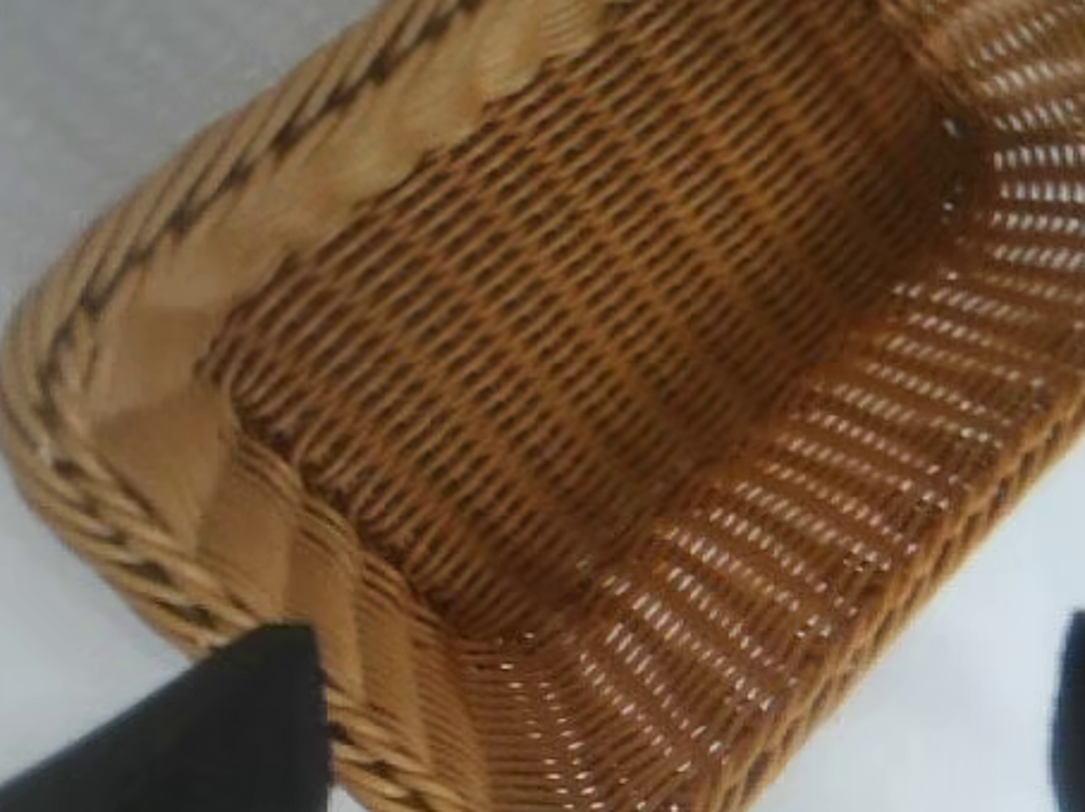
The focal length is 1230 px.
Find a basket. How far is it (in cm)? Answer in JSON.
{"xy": [598, 345], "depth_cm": 35.5}
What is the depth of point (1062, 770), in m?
0.125
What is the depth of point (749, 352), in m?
0.378
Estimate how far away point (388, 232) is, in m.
0.329
